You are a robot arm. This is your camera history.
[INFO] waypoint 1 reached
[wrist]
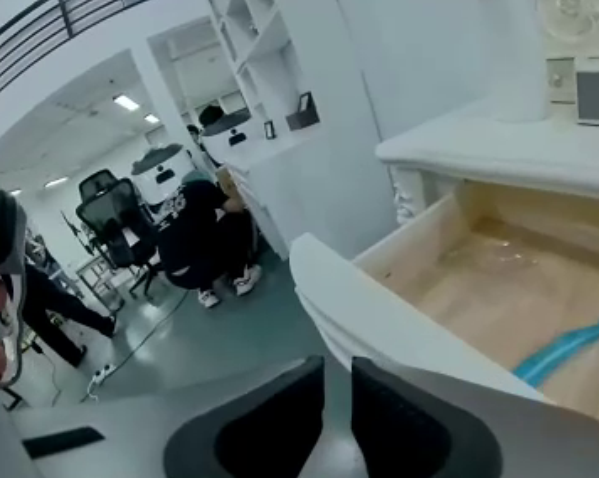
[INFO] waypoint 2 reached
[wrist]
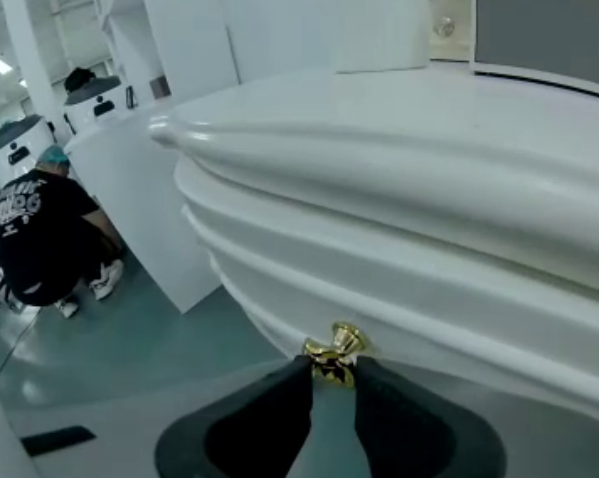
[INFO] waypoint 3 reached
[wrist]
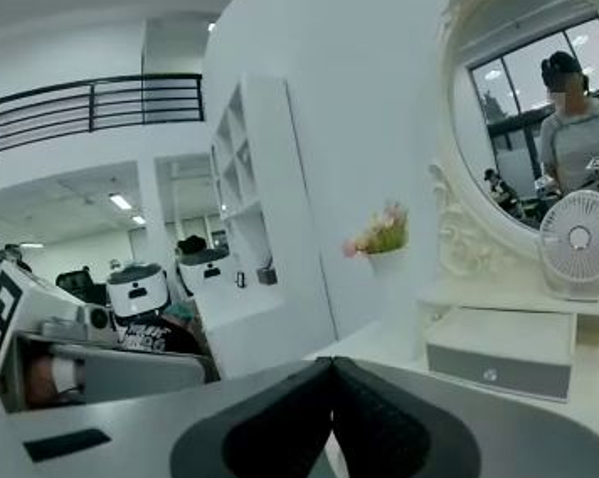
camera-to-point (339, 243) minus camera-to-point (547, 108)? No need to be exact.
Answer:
30 inches farther.
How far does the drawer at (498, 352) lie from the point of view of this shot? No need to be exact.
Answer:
Its depth is about 12 inches.
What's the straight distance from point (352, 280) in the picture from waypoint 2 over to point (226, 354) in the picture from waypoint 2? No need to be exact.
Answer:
Straight line: 35 inches.
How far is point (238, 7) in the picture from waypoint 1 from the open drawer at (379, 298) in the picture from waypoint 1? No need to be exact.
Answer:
Around 64 inches, point to point.
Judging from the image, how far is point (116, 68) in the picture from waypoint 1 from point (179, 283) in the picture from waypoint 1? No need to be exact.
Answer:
That's roughly 121 inches.
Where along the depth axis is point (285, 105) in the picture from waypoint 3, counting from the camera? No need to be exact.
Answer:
Maybe 49 inches.
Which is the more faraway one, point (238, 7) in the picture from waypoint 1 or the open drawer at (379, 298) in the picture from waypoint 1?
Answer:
Point (238, 7) in the picture from waypoint 1, by depth.
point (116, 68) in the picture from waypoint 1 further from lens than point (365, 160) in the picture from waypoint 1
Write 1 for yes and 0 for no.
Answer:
1
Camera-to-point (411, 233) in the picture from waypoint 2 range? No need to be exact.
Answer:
3 inches or so.
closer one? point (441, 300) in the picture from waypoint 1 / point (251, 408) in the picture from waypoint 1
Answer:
Point (251, 408) in the picture from waypoint 1 sits closer.
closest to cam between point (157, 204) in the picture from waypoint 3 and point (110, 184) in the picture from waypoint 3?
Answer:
Pretty sure it's point (157, 204) in the picture from waypoint 3.
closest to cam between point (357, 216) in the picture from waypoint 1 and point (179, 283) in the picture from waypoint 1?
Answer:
Point (357, 216) in the picture from waypoint 1 is nearer the lens.
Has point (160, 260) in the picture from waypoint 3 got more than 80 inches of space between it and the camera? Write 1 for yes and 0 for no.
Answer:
1
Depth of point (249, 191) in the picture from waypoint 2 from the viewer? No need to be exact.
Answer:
The depth is 5 inches.
